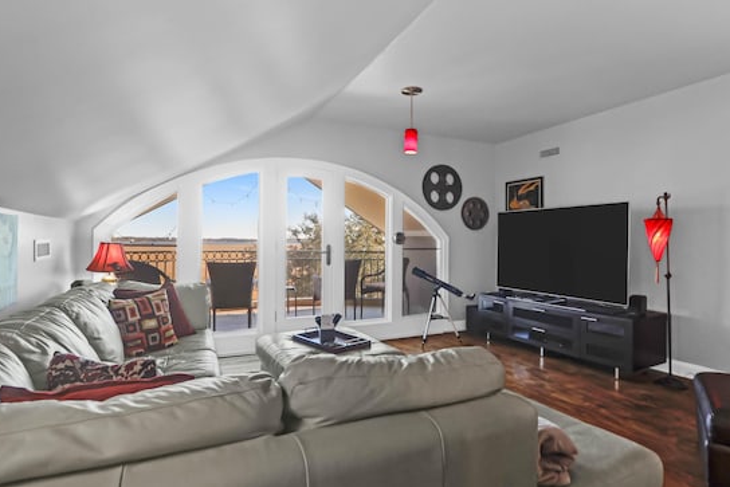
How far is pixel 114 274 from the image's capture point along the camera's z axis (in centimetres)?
423

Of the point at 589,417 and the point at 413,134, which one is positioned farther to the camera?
the point at 413,134

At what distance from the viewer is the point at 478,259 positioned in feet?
19.0

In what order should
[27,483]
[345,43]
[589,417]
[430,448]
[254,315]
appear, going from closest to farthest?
[27,483] → [430,448] → [345,43] → [589,417] → [254,315]

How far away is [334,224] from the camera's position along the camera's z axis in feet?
16.5

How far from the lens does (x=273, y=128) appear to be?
3960mm

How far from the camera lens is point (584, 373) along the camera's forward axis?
151 inches

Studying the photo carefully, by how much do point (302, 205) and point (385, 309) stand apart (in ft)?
5.24

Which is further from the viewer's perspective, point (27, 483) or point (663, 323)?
point (663, 323)

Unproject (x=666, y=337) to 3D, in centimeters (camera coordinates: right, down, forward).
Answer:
(262, 82, 374)

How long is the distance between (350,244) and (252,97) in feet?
9.10

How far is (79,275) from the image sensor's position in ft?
13.8

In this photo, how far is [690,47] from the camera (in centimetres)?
299

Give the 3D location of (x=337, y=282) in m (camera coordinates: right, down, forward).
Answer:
(-0.31, 0.44, 5.03)

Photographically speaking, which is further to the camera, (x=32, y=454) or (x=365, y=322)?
(x=365, y=322)

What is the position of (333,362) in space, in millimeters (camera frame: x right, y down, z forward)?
(-78, 299, 1118)

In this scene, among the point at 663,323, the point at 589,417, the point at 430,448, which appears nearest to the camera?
the point at 430,448

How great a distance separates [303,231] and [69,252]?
6.91ft

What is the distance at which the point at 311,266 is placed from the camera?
496 centimetres

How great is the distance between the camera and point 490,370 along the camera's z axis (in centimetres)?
123

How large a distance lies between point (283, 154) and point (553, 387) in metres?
3.43

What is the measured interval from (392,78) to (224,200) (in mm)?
2162

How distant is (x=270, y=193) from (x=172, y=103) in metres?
2.72
